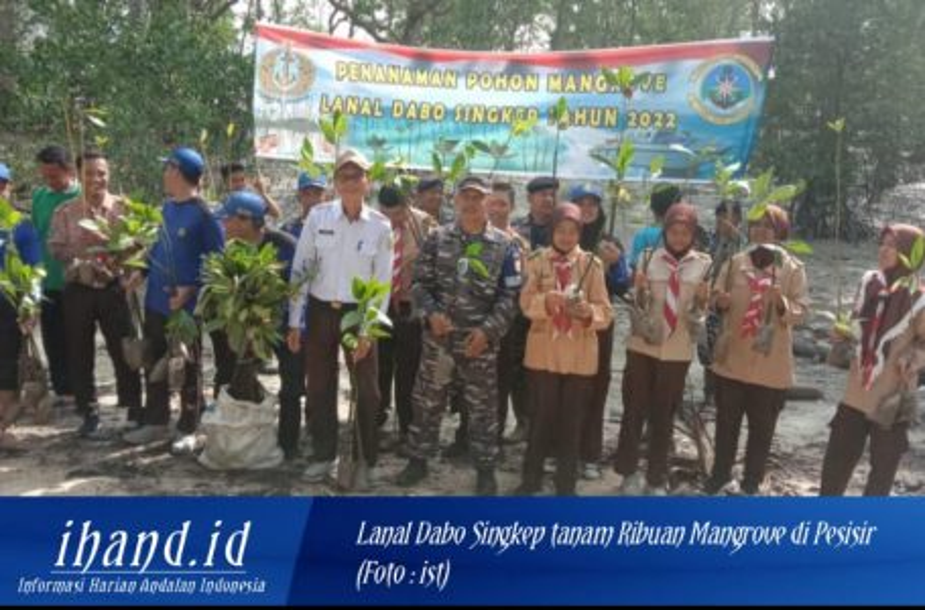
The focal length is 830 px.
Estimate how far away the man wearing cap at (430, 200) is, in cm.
500.6
